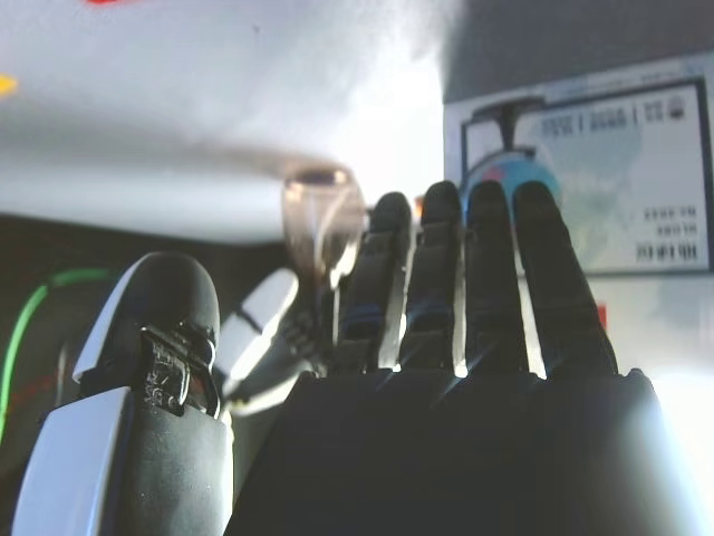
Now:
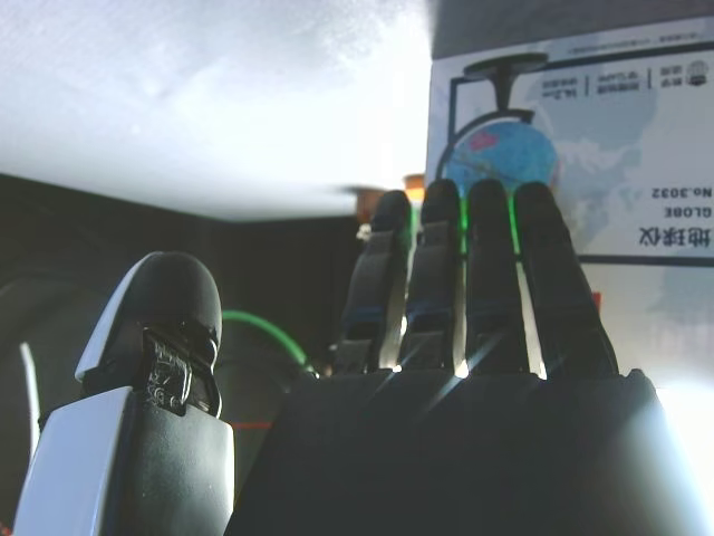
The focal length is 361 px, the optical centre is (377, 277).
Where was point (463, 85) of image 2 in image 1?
[472, 126]
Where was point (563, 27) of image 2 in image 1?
[557, 72]
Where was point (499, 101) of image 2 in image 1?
[505, 139]
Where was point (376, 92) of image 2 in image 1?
[388, 129]
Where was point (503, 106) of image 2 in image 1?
[509, 144]
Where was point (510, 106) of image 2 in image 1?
[515, 144]
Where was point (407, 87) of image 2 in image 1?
[417, 125]
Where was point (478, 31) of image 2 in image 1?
[483, 78]
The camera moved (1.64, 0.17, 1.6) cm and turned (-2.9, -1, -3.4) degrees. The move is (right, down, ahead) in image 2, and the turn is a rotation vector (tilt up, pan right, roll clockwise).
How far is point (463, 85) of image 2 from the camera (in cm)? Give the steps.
Match in image 1: (472, 126)
Lens distortion: small
With the camera's turn undone = (472, 126) rotated by (2.9, 1, 3.4) degrees = (491, 110)
Shift in x = 491 - 463 = 28 px
Pixels from centre = 491 - 377 = 114 px
Depth = (focal length * move right - pixels from centre * move ahead) / shift = (361 * 1.64 - 114 * 1.6) / 28 = (592.04 - 182.4) / 28 = 409.64 / 28 = 14.6 cm
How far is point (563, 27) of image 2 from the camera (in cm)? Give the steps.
Match in image 1: (557, 72)
Lens distortion: small
With the camera's turn undone = (557, 72) rotated by (2.9, 1, 3.4) degrees = (583, 57)
Shift in y = 57 - 27 = 30 px
Pixels from centre = 57 - 277 = -220 px
Depth = (focal length * move down - pixels from centre * move ahead) / shift = (361 * 0.17 - (-220) * 1.6) / 30 = (61.37 - (-352)) / 30 = 413.37 / 30 = 13.8 cm
